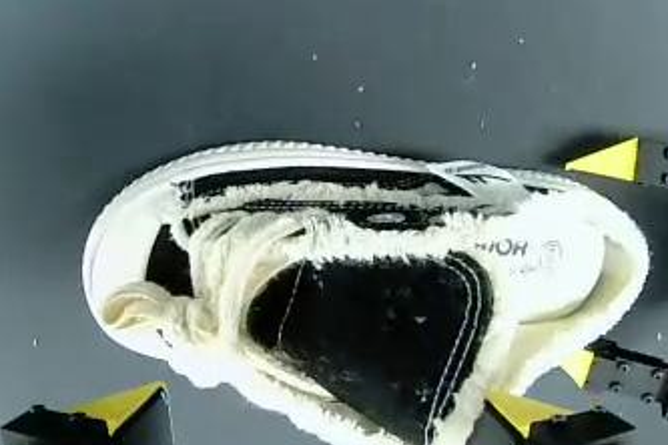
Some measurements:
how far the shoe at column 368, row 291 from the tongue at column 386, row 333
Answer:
1.2 cm.
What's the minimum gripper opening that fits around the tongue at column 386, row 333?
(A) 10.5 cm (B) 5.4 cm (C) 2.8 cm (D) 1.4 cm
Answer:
(B)
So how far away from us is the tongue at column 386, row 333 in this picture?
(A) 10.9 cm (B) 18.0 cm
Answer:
(A)
